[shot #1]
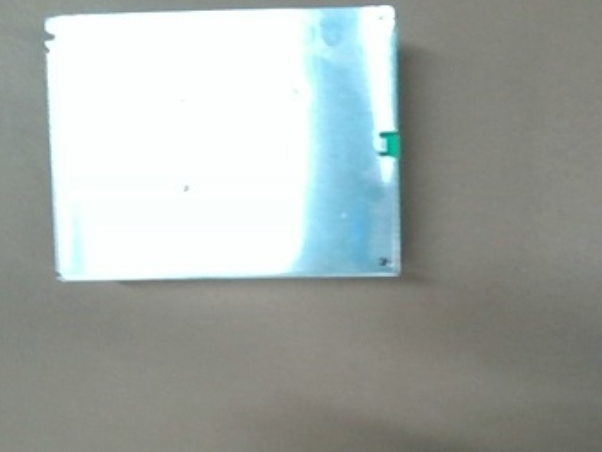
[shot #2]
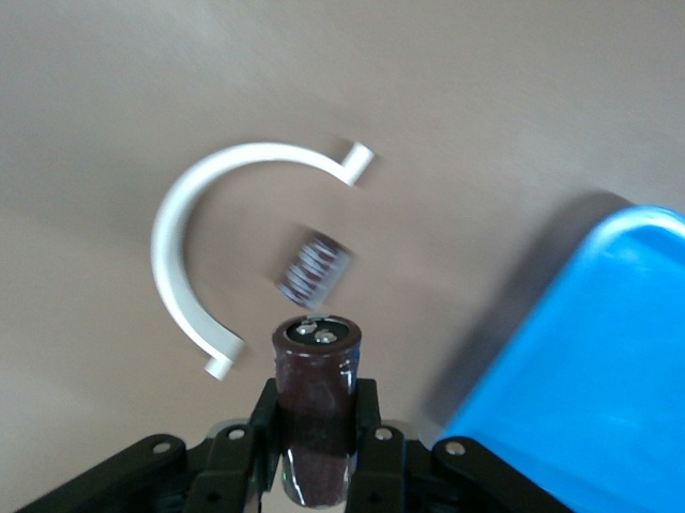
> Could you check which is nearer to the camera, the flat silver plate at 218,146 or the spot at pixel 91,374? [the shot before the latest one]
the flat silver plate at 218,146
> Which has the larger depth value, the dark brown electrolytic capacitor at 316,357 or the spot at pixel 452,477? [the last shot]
the dark brown electrolytic capacitor at 316,357
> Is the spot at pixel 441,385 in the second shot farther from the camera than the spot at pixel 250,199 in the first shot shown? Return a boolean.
true
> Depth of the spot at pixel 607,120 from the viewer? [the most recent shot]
266 mm
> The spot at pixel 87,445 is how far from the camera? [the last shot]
360 mm
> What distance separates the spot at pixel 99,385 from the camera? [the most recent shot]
340 mm
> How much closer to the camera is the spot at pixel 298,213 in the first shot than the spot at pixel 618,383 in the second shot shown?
67 mm
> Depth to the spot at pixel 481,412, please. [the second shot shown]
303 mm
